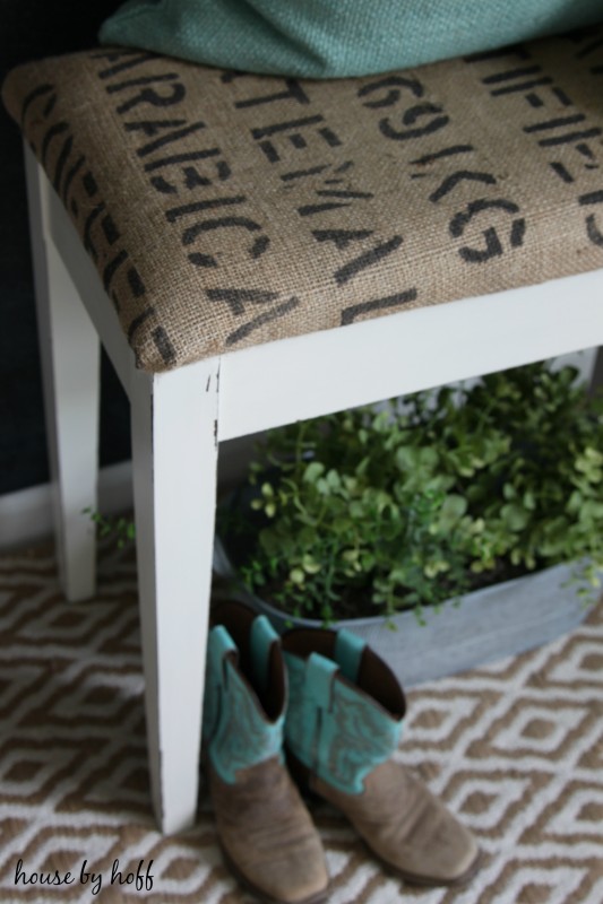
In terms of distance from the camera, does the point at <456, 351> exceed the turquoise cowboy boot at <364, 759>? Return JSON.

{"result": false}

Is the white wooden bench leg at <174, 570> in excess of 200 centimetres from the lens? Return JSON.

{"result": false}

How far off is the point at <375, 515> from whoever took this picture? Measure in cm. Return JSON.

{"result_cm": 145.2}

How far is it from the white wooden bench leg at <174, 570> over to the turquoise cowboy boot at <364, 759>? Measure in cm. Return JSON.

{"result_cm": 29.8}

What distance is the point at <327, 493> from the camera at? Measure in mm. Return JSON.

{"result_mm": 1442}

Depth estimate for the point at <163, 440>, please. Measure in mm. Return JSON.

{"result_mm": 1174}

